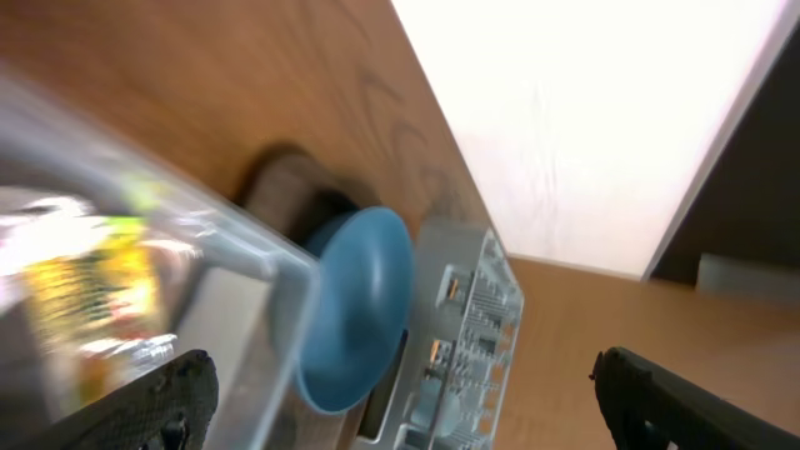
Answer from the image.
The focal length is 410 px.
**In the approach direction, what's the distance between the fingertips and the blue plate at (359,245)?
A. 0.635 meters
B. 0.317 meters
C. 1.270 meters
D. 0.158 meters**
B.

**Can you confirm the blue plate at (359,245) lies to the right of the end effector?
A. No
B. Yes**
A.

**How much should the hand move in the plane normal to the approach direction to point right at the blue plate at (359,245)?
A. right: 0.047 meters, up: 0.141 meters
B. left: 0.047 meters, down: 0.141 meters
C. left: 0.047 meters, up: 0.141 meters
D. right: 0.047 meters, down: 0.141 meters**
B.

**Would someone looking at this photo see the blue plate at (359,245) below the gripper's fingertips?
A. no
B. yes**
A.

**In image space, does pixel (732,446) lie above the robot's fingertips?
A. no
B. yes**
A.

